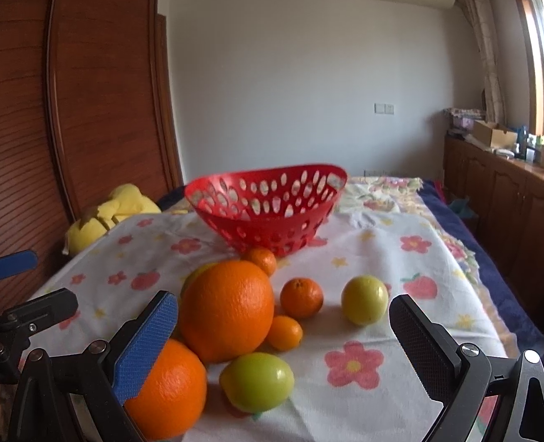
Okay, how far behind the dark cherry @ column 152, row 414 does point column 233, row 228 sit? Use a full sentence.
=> I don't see any dark cherry in this image.
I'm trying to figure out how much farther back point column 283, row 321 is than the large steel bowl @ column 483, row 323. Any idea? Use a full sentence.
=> I don't see the large steel bowl anywhere in the frame.
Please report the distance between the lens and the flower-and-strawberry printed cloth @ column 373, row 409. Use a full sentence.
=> The photo places the flower-and-strawberry printed cloth @ column 373, row 409 at a depth of 14.9 centimeters.
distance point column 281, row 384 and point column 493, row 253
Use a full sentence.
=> Between point column 281, row 384 and point column 493, row 253, the distance is 165.6 centimeters.
